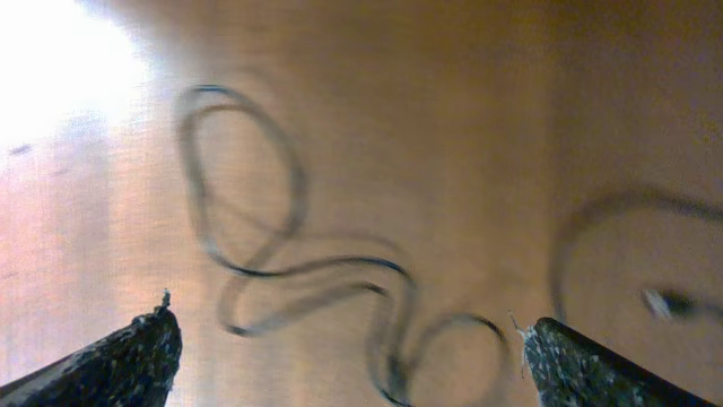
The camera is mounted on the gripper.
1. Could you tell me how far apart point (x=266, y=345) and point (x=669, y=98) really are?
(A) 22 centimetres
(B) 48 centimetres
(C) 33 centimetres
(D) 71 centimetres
C
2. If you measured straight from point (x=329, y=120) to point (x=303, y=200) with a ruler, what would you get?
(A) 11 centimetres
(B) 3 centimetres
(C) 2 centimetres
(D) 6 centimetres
D
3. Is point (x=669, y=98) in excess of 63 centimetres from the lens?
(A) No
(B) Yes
A
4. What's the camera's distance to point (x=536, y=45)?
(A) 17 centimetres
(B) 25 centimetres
B
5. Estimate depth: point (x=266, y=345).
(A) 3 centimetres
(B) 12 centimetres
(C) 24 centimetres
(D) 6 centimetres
C
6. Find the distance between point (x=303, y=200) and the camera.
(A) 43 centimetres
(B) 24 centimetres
B
